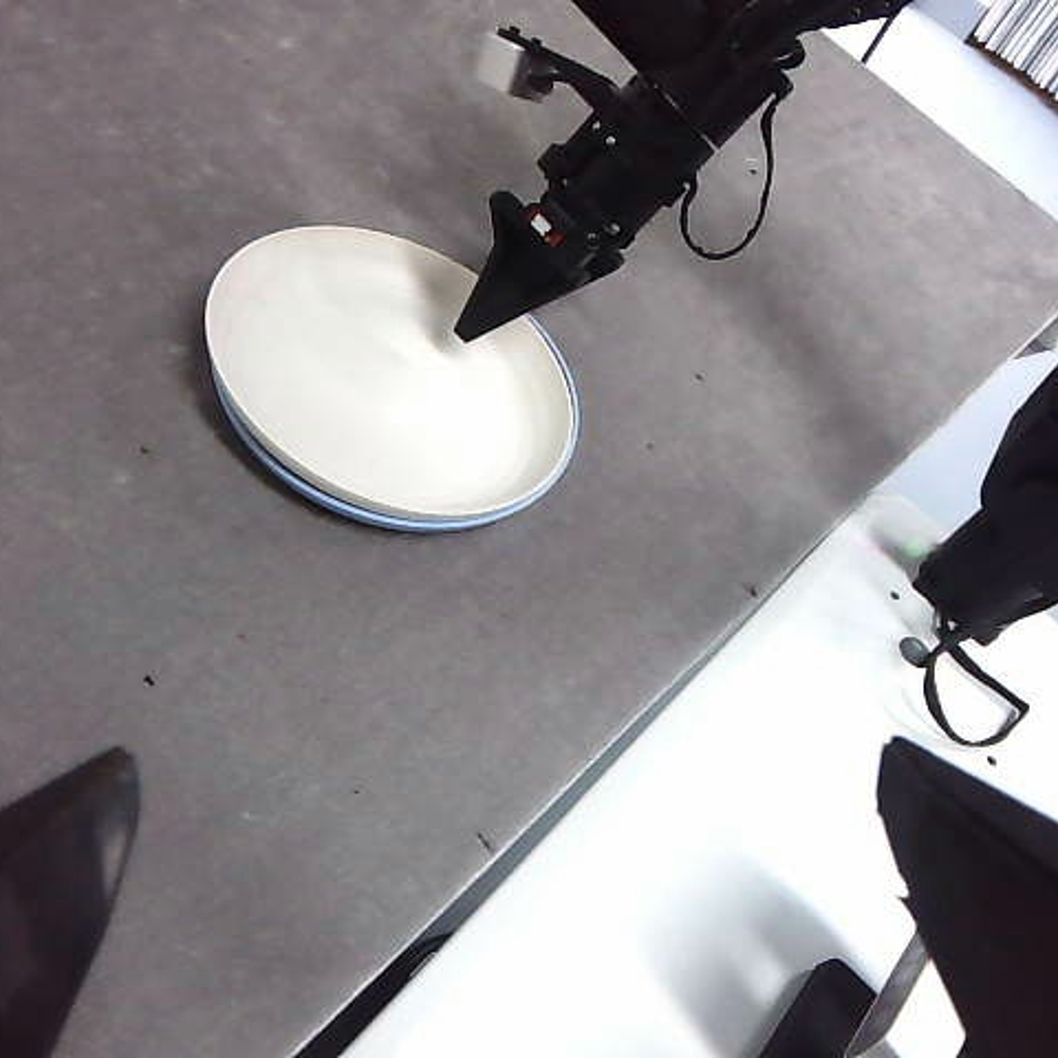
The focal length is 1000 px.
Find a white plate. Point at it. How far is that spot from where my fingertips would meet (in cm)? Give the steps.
Where the fingertips would meet: pixel (520, 770), depth ~ 12.3 cm
White plate: pixel (342, 364), depth ~ 55.0 cm
Forward = object depth - fingertip depth = 55.0 - 12.3 = 42.7 cm
Right of the fingertips ~ -9.4 cm
Down from the fingertips ~ -12.1 cm
Total distance = sqrt(forward**2 + right**2 + down**2) = sqrt(42.7**2 + (-9.4)**2 + (-12.1)**2) = 45.4 cm
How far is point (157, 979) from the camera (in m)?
0.367
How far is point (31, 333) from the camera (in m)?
0.510
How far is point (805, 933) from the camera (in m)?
0.455
